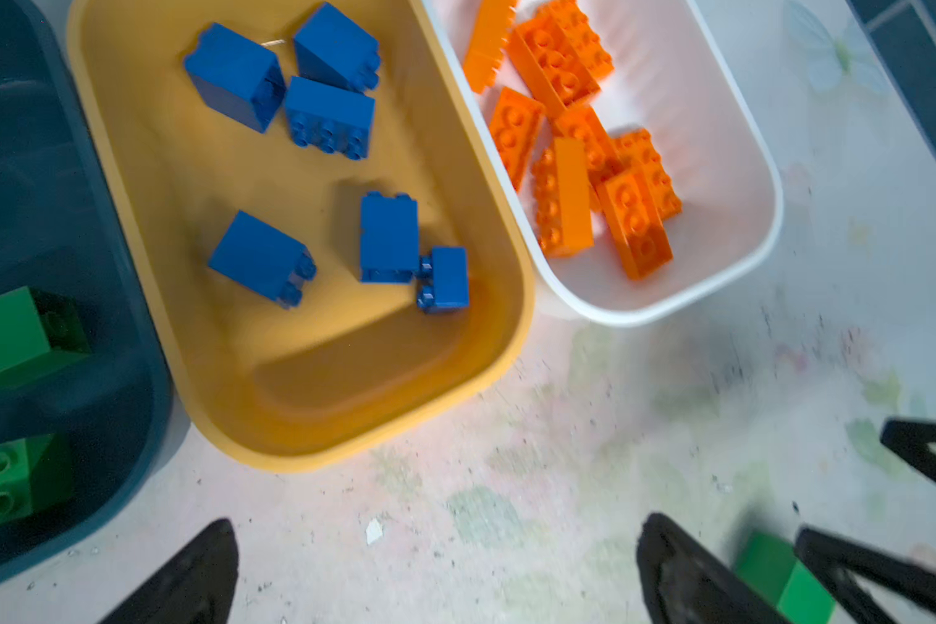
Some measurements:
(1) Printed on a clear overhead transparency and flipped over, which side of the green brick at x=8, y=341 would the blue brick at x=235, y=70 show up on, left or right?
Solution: Left.
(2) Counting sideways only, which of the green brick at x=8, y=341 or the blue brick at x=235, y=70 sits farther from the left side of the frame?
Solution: The blue brick.
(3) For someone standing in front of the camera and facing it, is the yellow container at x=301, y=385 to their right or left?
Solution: Right.
